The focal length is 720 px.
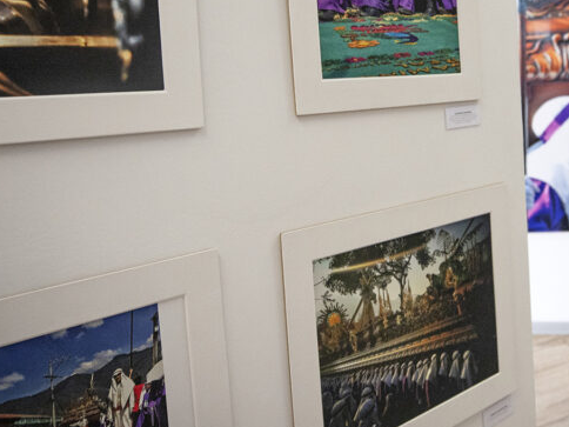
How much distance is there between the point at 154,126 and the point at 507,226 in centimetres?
101

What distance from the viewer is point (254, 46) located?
1.36 meters

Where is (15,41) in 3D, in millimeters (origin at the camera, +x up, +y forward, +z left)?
(251, 1080, 387)

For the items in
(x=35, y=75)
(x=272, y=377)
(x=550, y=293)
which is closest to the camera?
(x=35, y=75)

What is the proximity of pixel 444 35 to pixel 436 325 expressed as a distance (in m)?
0.68

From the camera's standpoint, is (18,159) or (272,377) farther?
(272,377)

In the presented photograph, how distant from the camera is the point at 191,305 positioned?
51.1 inches

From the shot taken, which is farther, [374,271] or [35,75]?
[374,271]

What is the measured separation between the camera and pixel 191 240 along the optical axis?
1.31m

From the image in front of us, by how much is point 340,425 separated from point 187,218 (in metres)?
0.59

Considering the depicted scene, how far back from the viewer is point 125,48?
1.18 meters

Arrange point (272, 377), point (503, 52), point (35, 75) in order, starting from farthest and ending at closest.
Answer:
point (503, 52)
point (272, 377)
point (35, 75)

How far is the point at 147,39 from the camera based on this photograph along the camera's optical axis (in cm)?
120

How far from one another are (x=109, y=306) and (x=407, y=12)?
34.8 inches

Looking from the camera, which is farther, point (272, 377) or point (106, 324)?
point (272, 377)

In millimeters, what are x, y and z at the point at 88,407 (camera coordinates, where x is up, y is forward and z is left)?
(-309, 1203, 309)

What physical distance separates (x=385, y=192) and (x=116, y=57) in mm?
674

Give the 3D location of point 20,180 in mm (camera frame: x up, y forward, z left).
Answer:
(51, 1132, 395)

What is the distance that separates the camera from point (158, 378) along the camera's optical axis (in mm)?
1269

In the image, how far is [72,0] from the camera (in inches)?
44.3

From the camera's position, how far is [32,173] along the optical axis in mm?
1140

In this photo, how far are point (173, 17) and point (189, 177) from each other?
28 centimetres

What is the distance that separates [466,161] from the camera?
1.74m
